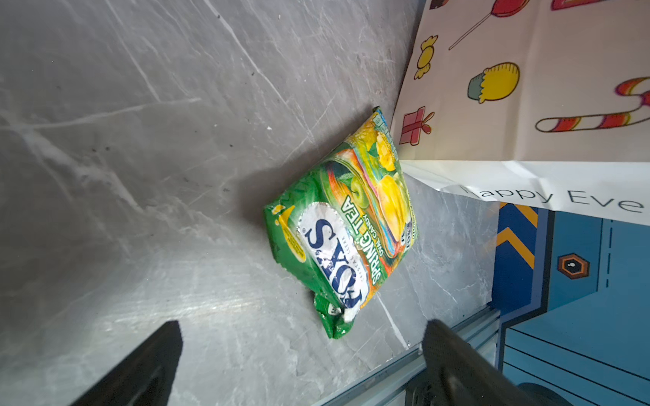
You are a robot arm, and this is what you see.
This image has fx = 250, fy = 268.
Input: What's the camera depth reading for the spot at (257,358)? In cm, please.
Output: Roughly 17.7 centimetres
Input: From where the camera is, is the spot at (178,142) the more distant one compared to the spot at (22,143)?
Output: Yep
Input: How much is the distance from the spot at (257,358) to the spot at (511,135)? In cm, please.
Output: Roughly 22.1 centimetres
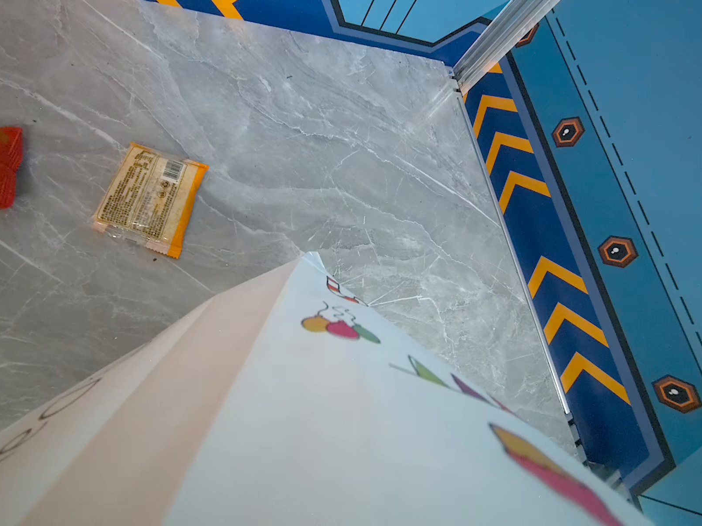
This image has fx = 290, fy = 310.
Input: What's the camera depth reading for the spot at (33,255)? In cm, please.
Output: Roughly 24.1 centimetres
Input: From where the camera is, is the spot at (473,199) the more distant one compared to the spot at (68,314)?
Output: Yep
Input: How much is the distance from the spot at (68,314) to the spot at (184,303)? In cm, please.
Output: Roughly 9.1 centimetres
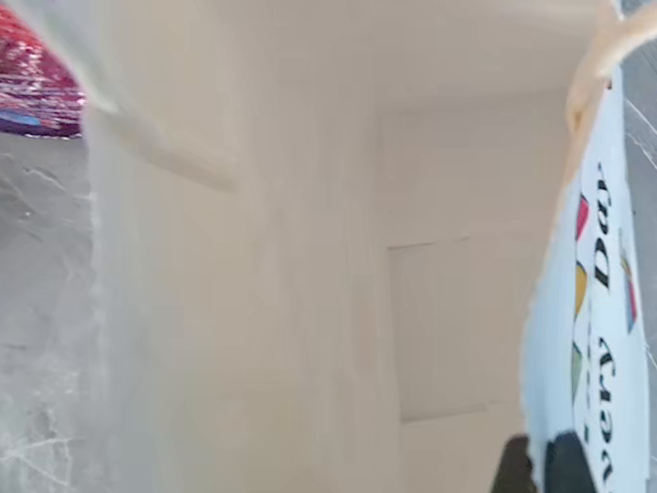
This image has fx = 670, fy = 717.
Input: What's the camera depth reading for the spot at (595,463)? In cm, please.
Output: Roughly 10.7 centimetres
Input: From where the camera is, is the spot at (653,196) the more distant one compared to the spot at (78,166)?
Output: Yep
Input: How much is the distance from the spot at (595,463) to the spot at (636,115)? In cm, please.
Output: Roughly 33.7 centimetres
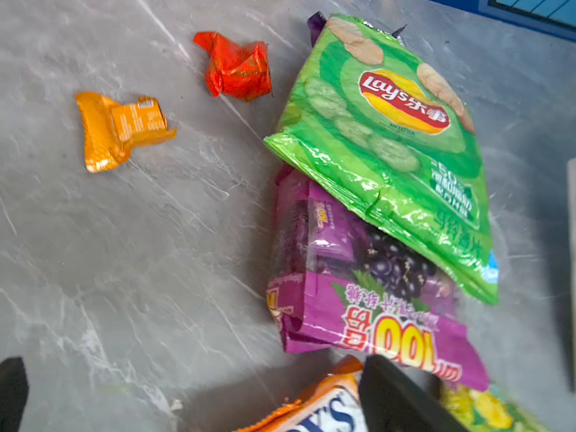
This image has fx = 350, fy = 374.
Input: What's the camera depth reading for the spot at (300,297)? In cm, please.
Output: Roughly 22.7 centimetres
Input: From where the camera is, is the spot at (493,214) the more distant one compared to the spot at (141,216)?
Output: Yep
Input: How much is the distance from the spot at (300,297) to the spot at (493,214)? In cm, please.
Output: Roughly 30.3 centimetres
